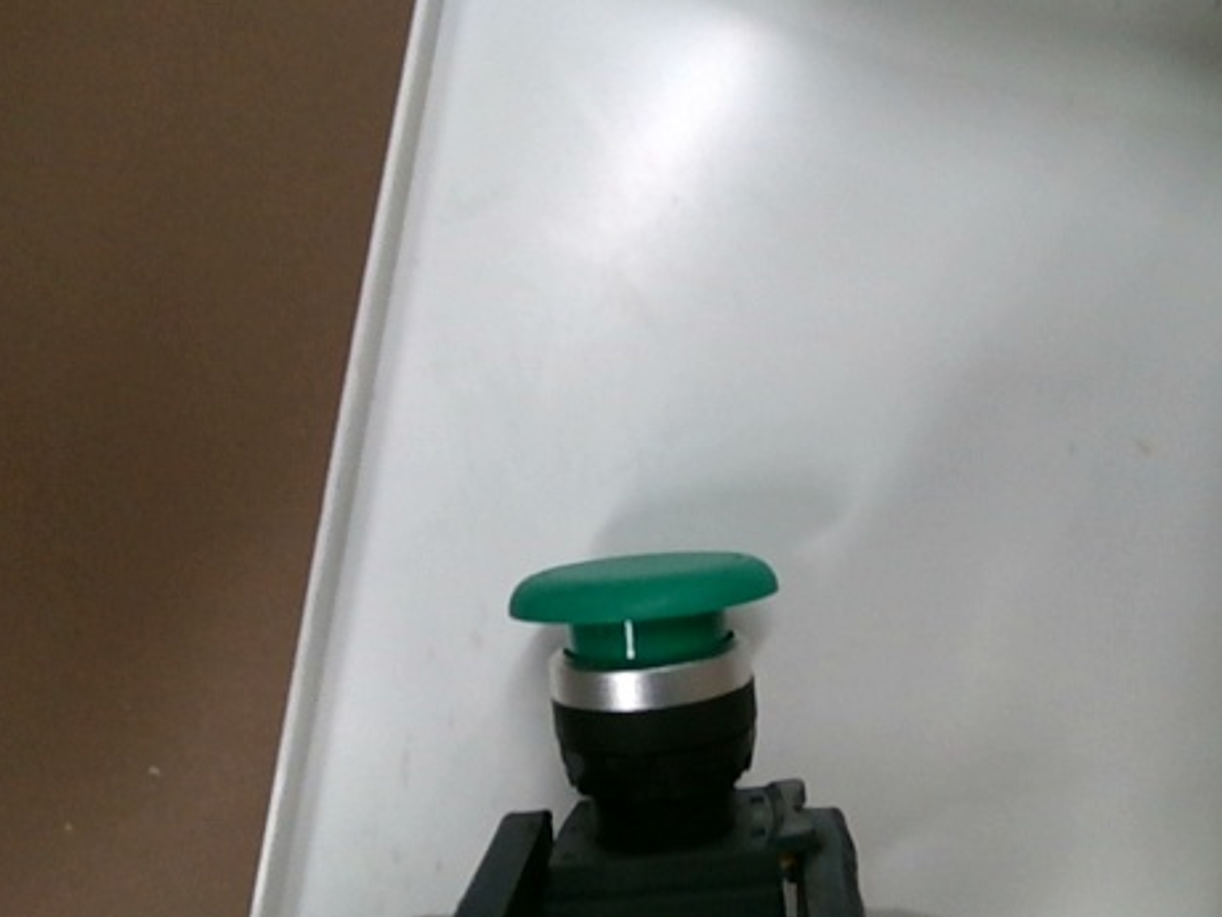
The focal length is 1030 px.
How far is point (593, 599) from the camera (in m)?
0.14
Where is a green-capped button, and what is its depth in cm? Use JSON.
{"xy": [636, 610], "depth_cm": 13.5}
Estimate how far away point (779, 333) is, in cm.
17.3
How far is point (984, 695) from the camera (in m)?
0.17
